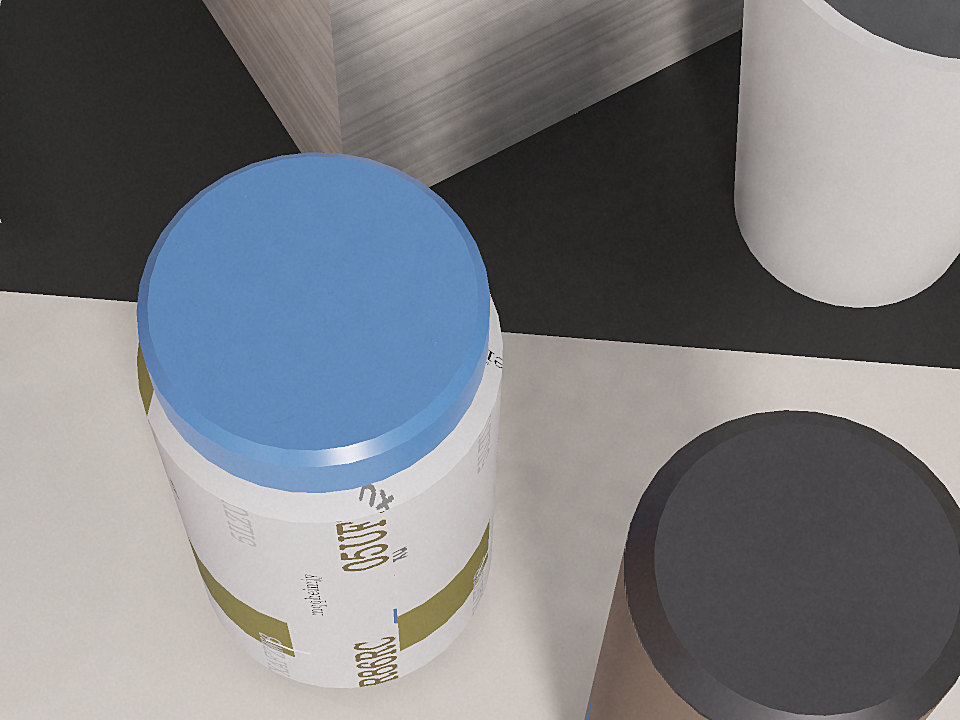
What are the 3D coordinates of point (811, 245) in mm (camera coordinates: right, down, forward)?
(73, -25, 433)

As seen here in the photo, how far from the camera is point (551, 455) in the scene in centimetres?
44.1

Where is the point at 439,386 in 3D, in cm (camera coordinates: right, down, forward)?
(-0.6, 0.4, 31.3)

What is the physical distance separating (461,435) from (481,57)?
0.13 m

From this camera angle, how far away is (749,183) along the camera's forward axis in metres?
0.44

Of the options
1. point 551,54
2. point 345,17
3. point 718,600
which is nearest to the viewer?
point 718,600

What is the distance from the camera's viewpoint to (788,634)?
0.932 ft

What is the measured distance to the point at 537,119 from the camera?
0.47m

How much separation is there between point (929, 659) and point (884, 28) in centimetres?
20.8

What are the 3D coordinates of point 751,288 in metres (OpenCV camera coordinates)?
(0.063, -0.017, 0.459)

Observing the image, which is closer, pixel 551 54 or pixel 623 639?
pixel 623 639

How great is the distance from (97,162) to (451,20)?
105 mm

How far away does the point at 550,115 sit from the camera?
0.47 metres

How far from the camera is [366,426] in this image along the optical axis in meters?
0.31

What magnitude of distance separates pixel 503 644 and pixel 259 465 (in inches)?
4.96

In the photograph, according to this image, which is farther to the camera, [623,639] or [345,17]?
[345,17]

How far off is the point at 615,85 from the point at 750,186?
55 mm

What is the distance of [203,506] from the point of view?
13.24 inches

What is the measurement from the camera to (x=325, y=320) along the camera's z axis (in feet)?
1.04

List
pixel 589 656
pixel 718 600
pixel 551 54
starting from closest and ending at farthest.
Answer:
1. pixel 718 600
2. pixel 589 656
3. pixel 551 54

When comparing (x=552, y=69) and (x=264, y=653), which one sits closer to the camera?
(x=264, y=653)

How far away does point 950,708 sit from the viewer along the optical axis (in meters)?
0.42

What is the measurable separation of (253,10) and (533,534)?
13.3 centimetres
